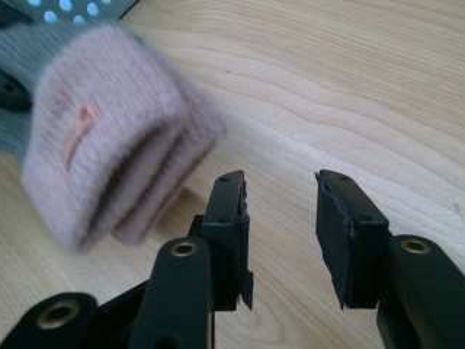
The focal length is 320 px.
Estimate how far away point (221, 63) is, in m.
0.231
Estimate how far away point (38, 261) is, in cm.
18.9
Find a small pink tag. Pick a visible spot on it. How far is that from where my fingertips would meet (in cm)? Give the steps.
Where the fingertips would meet: pixel (280, 192), depth ~ 11.2 cm
Small pink tag: pixel (83, 122), depth ~ 12.5 cm
Ahead = object depth - fingertip depth = 12.5 - 11.2 = 1.3 cm
Right of the fingertips ~ -7.7 cm
Down from the fingertips ~ -2.7 cm
Straight-line distance = sqrt(ahead**2 + right**2 + down**2) = sqrt(1.3**2 + (-7.7)**2 + (-2.7)**2) = 8.3 cm
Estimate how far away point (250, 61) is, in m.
0.226
